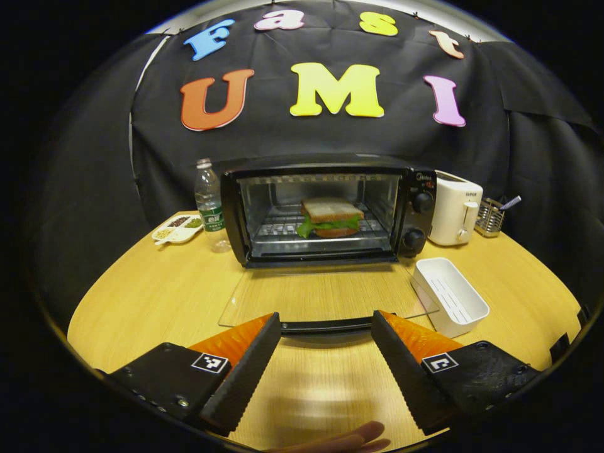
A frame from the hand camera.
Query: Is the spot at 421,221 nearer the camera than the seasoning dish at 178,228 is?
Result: Yes.
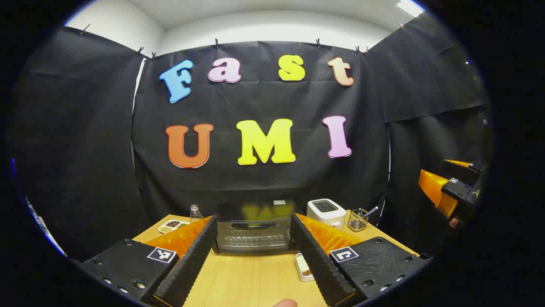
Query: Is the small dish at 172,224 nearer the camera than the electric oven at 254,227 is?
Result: No.
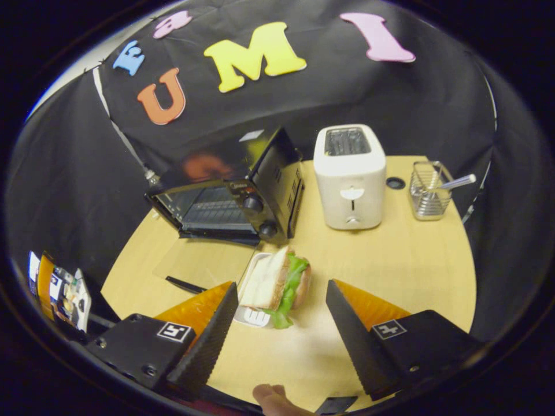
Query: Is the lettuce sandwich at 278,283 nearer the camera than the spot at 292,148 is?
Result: Yes.
